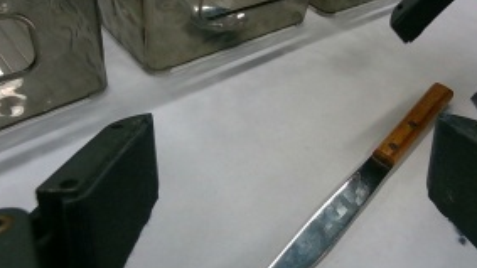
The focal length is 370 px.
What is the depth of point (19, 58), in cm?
21.8
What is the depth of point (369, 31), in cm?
32.9
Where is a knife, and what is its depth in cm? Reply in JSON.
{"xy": [317, 236], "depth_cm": 16.8}
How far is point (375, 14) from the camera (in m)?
0.355
